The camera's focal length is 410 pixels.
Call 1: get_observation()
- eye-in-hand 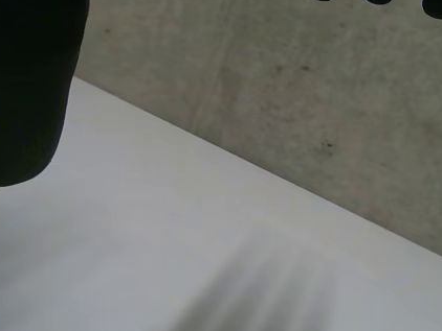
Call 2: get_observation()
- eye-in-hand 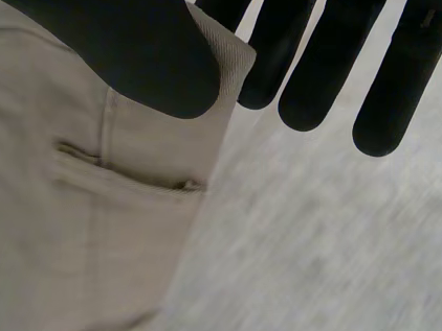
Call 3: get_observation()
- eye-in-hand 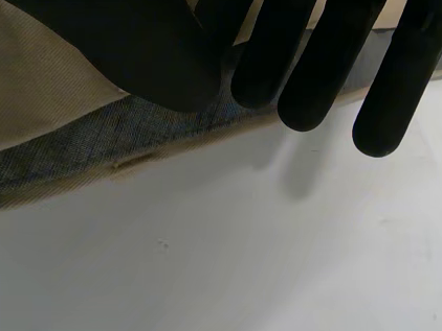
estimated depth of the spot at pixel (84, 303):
12.2 centimeters.
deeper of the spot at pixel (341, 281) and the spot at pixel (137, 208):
The spot at pixel (341, 281).
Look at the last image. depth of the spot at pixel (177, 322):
13.0 centimeters.
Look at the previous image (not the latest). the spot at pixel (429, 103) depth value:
57.7 centimeters.
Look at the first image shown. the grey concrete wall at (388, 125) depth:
56.2 centimeters.
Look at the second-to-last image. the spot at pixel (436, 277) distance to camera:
52.1 centimeters.
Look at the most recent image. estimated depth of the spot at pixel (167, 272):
13.2 centimeters.
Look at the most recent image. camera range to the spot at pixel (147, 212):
13.3 centimeters.
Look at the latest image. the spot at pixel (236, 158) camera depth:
14.9 centimeters.
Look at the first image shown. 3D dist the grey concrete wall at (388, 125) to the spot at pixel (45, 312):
47.4 centimeters.
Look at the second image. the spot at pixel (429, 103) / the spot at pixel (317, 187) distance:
20.6 centimeters.
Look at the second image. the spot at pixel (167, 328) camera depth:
58.4 centimeters.
